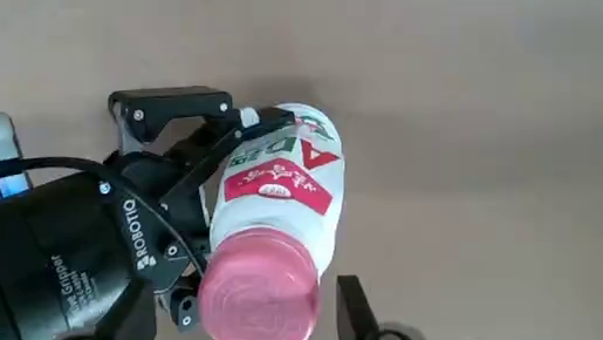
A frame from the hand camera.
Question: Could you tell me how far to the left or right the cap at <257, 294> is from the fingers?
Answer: Right by 0.3 centimetres

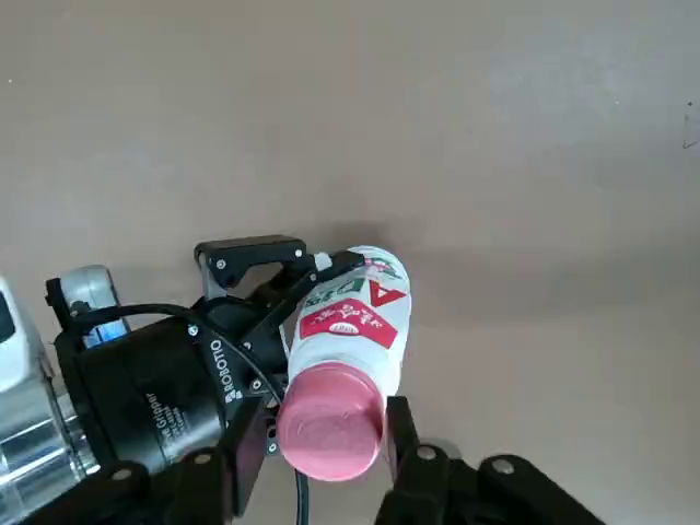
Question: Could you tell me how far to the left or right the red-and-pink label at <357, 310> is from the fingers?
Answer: Right by 1.1 centimetres

